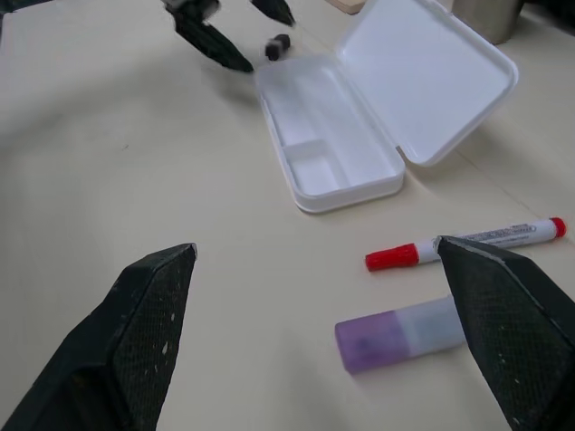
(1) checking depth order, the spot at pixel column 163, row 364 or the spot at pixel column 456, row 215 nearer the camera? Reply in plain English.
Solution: The spot at pixel column 163, row 364 sits closer.
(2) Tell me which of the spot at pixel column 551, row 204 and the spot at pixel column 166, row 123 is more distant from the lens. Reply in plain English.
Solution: The more distant is the spot at pixel column 166, row 123.
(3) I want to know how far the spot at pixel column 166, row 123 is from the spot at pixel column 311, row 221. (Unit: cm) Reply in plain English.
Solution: Somewhere around 19.4 centimeters.
